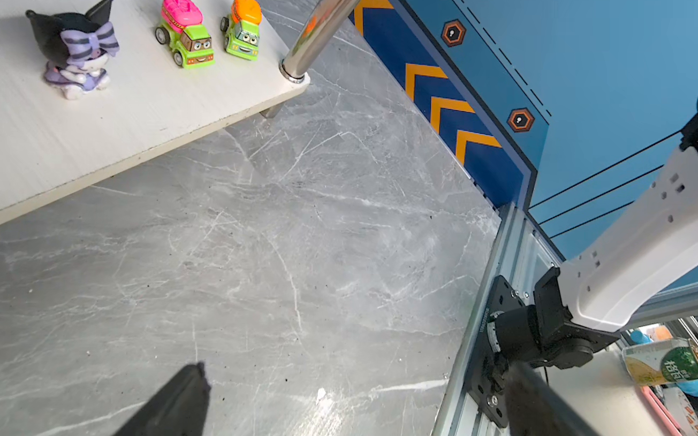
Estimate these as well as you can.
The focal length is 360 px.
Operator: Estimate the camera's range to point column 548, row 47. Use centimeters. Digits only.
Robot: 57.0
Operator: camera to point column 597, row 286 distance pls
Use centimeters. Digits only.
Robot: 34.5
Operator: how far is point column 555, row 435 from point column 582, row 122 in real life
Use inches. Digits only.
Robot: 26.3
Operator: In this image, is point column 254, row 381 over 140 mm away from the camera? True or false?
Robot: true
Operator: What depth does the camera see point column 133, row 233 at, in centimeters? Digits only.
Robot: 29.1
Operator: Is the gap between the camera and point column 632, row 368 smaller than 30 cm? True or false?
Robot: false
